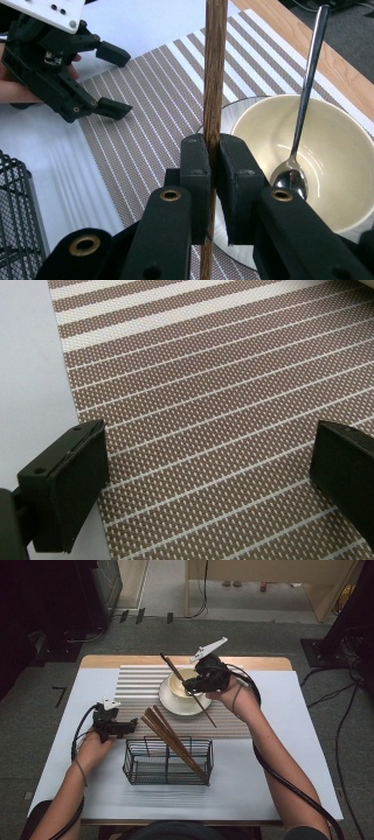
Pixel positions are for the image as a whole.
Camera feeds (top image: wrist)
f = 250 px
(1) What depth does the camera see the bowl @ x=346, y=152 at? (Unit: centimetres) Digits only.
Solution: 22.4
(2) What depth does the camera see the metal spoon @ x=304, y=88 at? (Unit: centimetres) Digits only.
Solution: 22.1
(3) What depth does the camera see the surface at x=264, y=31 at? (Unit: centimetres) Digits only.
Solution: 36.8
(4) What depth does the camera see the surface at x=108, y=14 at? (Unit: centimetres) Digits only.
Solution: 40.3
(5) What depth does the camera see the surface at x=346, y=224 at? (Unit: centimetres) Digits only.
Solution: 18.5
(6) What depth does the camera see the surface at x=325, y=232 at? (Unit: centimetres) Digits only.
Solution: 5.6
